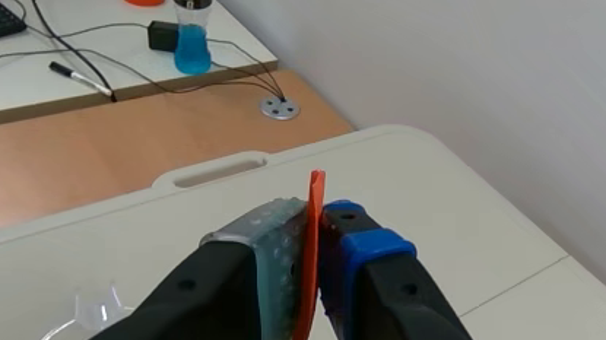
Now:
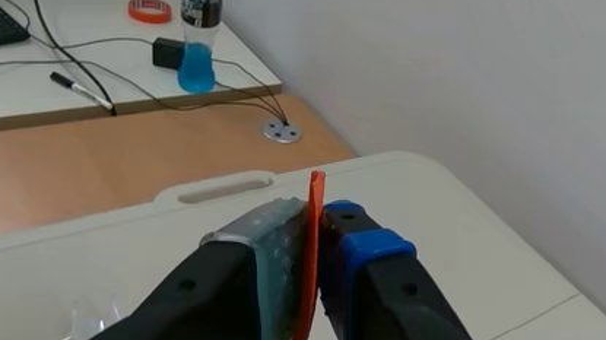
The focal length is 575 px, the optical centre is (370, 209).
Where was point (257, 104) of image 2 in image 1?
[254, 82]
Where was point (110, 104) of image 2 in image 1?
[109, 90]
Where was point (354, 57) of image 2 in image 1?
[346, 31]
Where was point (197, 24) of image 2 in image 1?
[189, 5]
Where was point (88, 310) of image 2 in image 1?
[90, 295]
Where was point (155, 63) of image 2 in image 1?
[151, 47]
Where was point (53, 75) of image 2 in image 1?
[52, 64]
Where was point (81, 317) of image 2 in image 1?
[83, 301]
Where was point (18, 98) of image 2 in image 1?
[19, 90]
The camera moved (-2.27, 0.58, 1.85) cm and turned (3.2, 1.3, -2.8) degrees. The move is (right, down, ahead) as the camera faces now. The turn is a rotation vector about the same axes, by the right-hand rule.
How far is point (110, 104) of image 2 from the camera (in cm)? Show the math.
Same point in image 1: (109, 90)
Lens distortion: small
With the camera's turn undone = (109, 90) rotated by (-3.2, -1.3, 2.8) degrees = (101, 109)
Disparity in x = 101 − 110 = -9 px, too small to triangulate
Estimated depth ≈ 97.5 cm
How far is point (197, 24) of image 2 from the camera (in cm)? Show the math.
Same point in image 1: (189, 5)
Lens distortion: small
With the camera's turn undone = (189, 5) rotated by (-3.2, -1.3, 2.8) degrees = (187, 30)
Disparity in x = 187 − 197 = -10 px
Pixels from centre = 187 − 370 = -183 px
Depth = (focal length × move right − pixels from centre × move ahead) ÷ disparity = (575 × (-2.27) − (-183) × 1.85) ÷ (-10) = (-1305.25 − (-338.55)) ÷ (-10) = -966.7 ÷ (-10) = 96.7 cm
